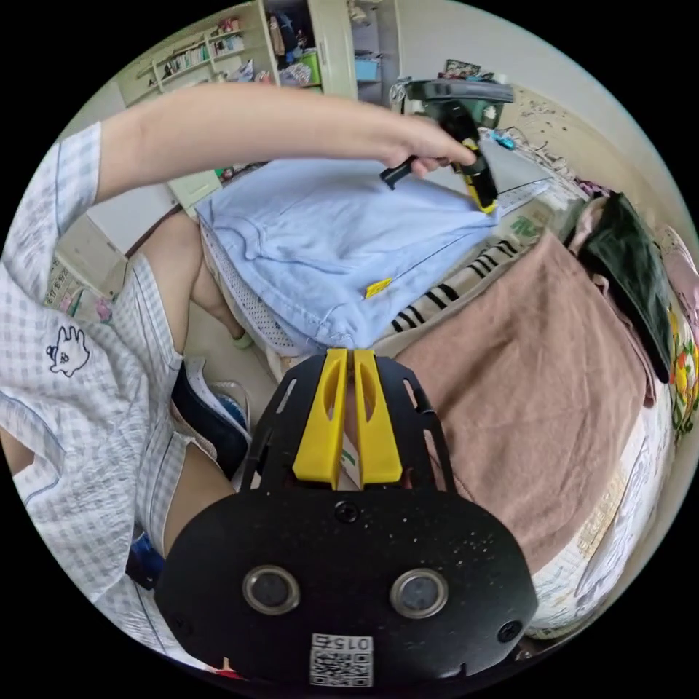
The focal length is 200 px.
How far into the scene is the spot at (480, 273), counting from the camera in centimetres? That's 25.0 centimeters.
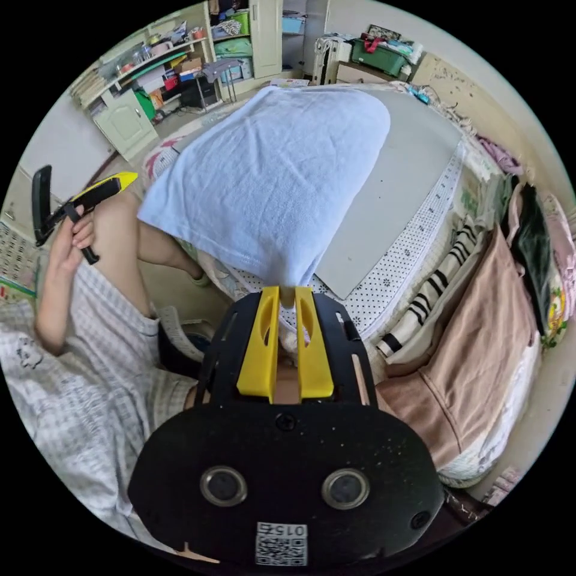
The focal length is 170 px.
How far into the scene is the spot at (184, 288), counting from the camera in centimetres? That's 85.2 centimeters.
